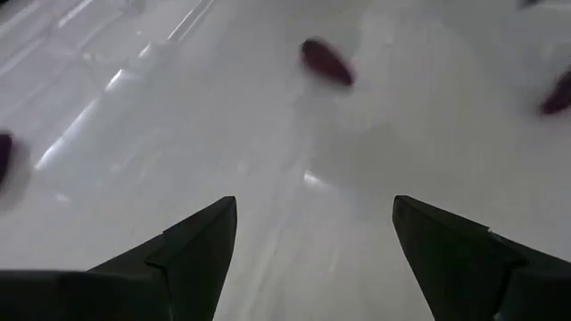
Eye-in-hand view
Report the depth value at the point at (194, 62). Answer in a sentence.
Answer:
The camera depth at the point at (194, 62) is 26.6 centimeters.
how about the point at (159, 117), is it farther than 40 centimeters from the camera
Answer:
no
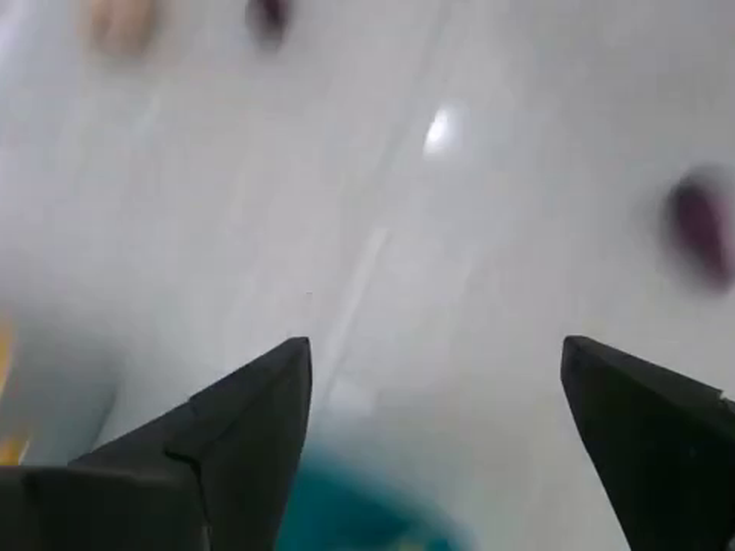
Report the depth value at the point at (299, 201). Answer in a sentence.
Answer:
The camera depth at the point at (299, 201) is 28.3 centimeters.
how about the point at (107, 61), is it farther than 20 centimeters from the camera
Answer:
yes
